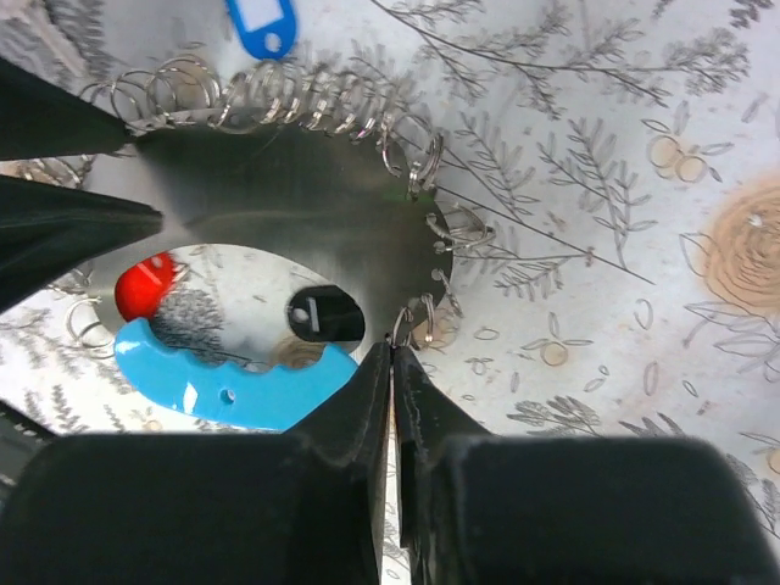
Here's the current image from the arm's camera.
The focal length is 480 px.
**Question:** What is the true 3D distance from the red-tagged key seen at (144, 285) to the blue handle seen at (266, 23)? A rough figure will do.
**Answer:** 12 cm

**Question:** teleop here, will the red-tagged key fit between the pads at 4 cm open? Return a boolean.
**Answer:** true

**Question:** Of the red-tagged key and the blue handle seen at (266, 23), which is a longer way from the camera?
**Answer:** the red-tagged key

